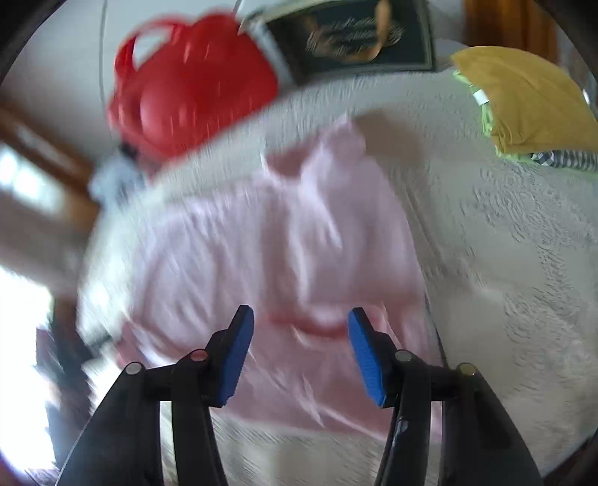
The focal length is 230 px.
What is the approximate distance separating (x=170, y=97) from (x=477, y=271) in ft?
1.665

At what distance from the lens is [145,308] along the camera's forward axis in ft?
1.145

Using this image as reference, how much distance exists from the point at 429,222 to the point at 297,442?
0.283 m

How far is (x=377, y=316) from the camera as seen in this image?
20.7cm

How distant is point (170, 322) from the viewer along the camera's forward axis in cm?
31.1

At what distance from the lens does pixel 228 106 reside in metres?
0.361

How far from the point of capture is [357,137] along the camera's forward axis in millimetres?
292

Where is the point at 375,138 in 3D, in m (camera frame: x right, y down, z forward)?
(0.106, -0.160, 0.280)

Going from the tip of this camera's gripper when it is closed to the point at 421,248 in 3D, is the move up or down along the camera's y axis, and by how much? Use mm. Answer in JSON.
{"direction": "up", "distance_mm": 42}

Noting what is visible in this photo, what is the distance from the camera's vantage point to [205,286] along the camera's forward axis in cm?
30.1

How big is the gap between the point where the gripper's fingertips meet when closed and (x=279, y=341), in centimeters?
12.9

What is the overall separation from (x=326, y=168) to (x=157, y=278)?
1.104 feet

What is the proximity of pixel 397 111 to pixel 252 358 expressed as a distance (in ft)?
1.309

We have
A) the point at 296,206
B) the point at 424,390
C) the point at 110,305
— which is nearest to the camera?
the point at 424,390

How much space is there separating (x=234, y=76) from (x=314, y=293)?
1.260 feet

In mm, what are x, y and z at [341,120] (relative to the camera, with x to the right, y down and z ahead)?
(66, -206, 312)

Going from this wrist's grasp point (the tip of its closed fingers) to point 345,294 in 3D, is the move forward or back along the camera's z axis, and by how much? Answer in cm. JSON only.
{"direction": "forward", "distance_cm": 10.3}

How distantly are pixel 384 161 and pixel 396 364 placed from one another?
26.0 cm

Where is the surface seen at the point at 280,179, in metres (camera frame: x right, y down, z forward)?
(-0.027, -0.106, 0.318)

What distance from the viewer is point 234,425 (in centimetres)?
22.4

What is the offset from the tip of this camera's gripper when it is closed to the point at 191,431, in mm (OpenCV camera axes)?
(-30, 12, -86)

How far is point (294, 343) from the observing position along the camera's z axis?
0.235 meters

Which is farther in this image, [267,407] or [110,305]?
[110,305]

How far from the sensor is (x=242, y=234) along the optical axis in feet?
1.010

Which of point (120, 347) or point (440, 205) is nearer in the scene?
point (440, 205)

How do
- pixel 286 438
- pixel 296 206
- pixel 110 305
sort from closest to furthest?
1. pixel 286 438
2. pixel 296 206
3. pixel 110 305

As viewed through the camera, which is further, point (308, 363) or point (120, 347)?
point (120, 347)
